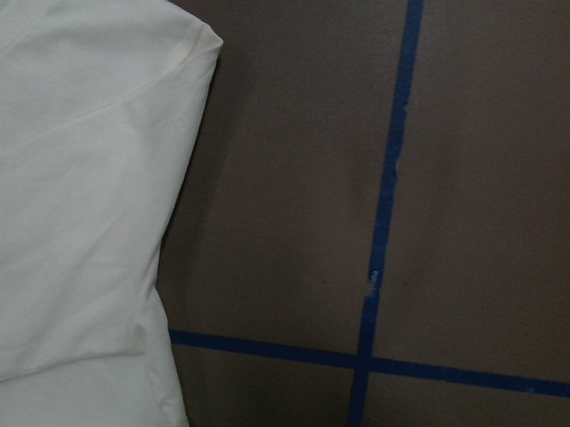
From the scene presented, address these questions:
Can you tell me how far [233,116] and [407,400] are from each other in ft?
0.74

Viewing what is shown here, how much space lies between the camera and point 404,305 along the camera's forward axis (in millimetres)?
275

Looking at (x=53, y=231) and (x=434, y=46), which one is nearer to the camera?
(x=434, y=46)

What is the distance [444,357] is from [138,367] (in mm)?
209

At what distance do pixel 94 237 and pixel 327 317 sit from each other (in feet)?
0.56

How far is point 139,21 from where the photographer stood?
0.28 metres

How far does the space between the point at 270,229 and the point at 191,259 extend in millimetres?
59

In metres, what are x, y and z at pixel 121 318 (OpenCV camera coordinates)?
(-0.113, 0.073, 0.284)

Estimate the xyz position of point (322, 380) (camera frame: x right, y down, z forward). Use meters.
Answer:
(0.025, 0.115, 0.280)

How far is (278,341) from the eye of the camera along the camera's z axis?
28.2 centimetres

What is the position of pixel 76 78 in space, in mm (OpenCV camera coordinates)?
(-146, -93, 286)

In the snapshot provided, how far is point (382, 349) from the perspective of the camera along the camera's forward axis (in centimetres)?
27.7

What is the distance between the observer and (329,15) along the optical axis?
0.27m

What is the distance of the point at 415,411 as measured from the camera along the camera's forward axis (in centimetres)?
27.7

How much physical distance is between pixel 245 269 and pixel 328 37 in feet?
0.54

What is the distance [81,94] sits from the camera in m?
0.29

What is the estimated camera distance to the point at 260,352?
28.3 cm

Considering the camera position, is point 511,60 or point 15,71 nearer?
point 511,60

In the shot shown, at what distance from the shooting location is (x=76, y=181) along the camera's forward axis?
28.8 cm

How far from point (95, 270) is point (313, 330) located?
0.16 m
